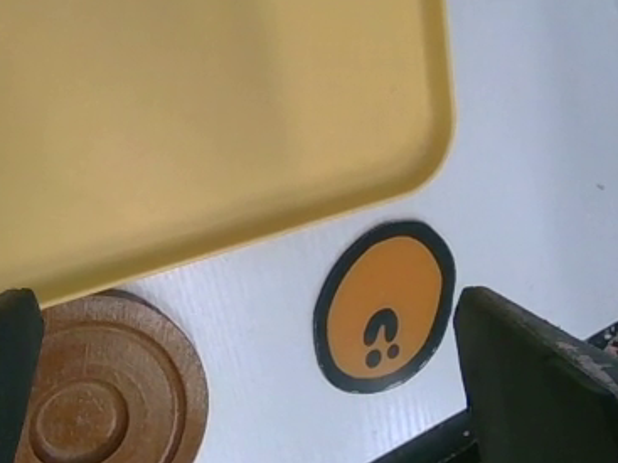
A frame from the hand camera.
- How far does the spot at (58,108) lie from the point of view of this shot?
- 0.268m
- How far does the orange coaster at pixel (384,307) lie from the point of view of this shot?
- 0.370m
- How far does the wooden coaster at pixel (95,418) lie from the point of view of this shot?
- 0.297m
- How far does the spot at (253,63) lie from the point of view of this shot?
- 0.306m
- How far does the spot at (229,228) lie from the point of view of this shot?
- 0.316m
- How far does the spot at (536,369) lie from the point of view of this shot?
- 0.114m
